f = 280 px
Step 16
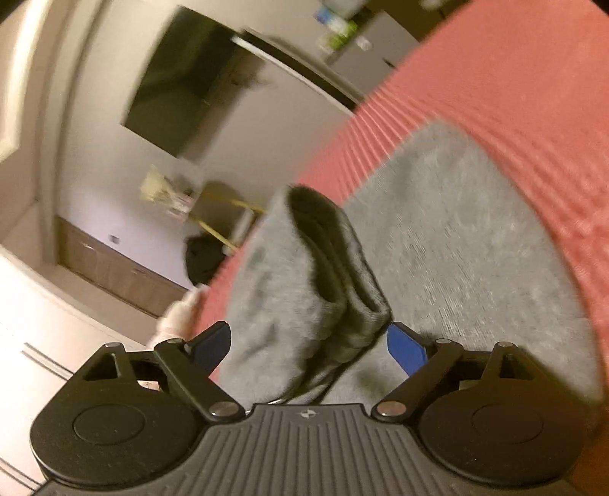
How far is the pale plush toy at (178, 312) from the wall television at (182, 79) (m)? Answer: 1.50 m.
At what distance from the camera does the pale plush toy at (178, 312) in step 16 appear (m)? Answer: 0.79 m.
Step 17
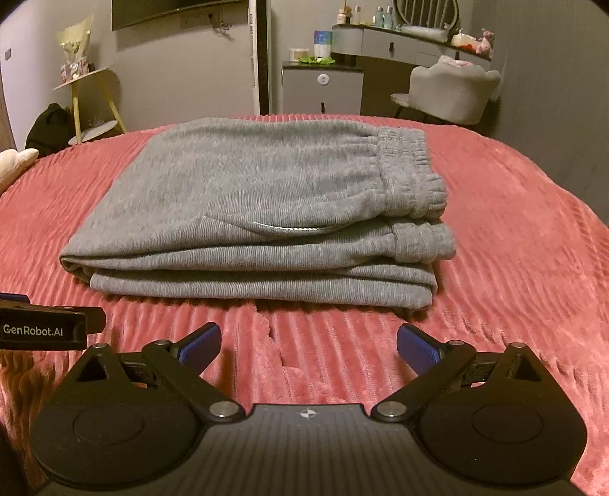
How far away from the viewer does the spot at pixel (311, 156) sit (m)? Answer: 0.28 m.
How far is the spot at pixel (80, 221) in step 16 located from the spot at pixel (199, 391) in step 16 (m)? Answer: 3.19 m.
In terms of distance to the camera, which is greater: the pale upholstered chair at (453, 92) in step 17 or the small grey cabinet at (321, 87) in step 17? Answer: The small grey cabinet.
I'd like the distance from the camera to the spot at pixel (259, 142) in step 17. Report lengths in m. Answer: 0.30 m.
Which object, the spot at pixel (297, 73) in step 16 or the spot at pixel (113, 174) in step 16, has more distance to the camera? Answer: The spot at pixel (113, 174) in step 16.
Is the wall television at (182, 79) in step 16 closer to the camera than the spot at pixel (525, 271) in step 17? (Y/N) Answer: N.
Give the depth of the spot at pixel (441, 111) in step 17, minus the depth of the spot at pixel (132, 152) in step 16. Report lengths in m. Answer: -0.66 m.
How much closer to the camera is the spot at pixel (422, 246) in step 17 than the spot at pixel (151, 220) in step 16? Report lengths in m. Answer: 2.00 m.
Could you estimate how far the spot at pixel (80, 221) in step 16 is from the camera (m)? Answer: 2.18 m.
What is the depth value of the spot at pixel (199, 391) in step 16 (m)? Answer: 0.06 m.
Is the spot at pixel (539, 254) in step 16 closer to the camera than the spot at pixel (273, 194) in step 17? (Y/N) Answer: Y.
